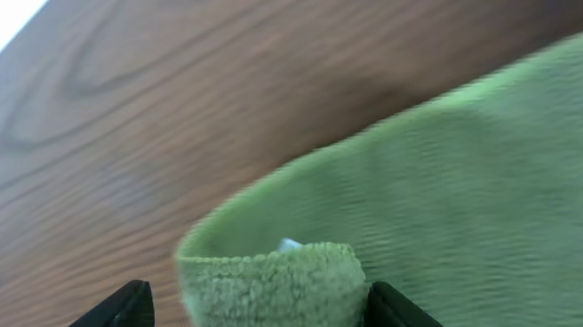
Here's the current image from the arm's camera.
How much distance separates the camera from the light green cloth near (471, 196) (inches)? I'd estimate 4.2 inches.
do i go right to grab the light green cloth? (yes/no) yes
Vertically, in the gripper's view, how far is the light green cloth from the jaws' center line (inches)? Go 0.7 inches up.
